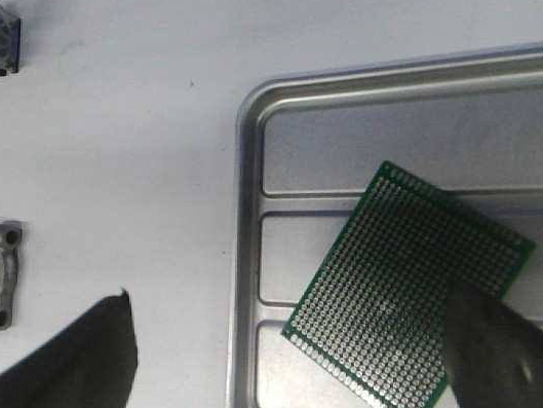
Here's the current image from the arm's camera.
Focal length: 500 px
the spot at pixel (x=441, y=105) or the spot at pixel (x=159, y=165) farther away: the spot at pixel (x=159, y=165)
the spot at pixel (x=147, y=66) camera range: 250 mm
the spot at pixel (x=33, y=279) observed depth: 263 mm
range to the spot at pixel (x=330, y=26): 213 mm
the spot at pixel (x=519, y=69) camera range: 178 mm
the spot at pixel (x=334, y=133) depth: 205 mm
distance between the spot at pixel (x=519, y=69) and the spot at pixel (x=147, y=66): 167 mm
